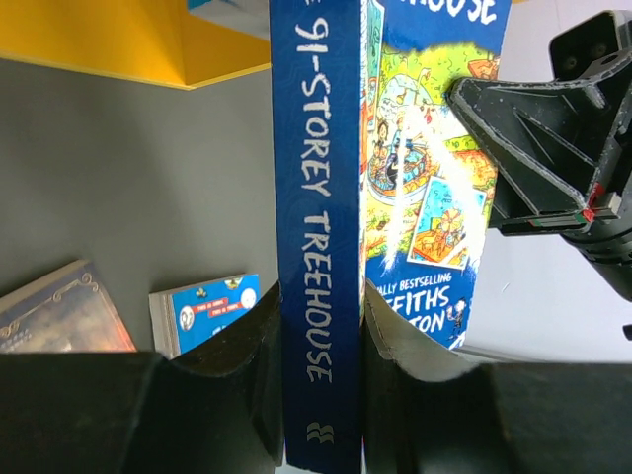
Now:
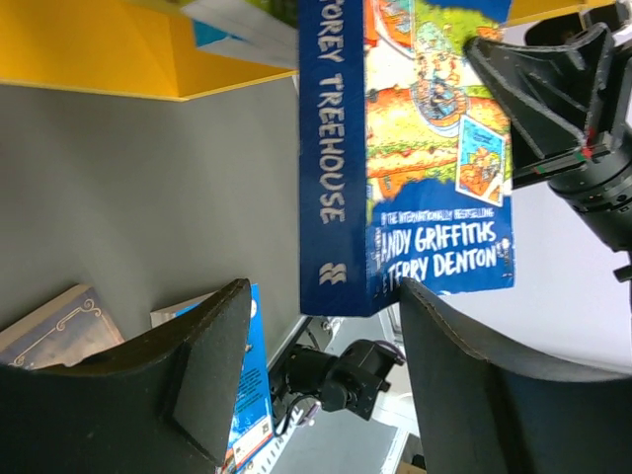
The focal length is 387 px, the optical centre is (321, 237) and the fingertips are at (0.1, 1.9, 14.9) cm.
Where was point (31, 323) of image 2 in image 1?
[28, 291]
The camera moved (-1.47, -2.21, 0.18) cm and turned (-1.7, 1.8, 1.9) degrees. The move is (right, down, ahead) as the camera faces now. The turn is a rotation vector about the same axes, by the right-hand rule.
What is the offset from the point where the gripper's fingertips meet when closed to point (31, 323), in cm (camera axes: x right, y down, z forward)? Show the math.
Same point in image 1: (28, 291)
Lens distortion: small
Without the rotation = (28, 291) rotated by (1.7, -1.8, -1.9) degrees = (11, 291)
Parallax in y = 291 - 323 = -32 px
Pixels from centre = 291 - 237 = 54 px
Depth = (focal length * move down - pixels from centre * move ahead) / parallax = (387 * (-2.21) - 54 * 0.18) / (-32) = (-855.27 - 9.72) / (-32) = -864.99 / (-32) = 27.0 cm
Right of the camera ~ -20.5 cm
Down from the camera ~ 6.1 cm
From the fingertips = (right, down, depth) - fingertips = (-20.5, 6.1, 27.0) - (0.1, 1.9, 14.9) = (-20.6, 4.2, 12.1) cm
Between the fingers? no
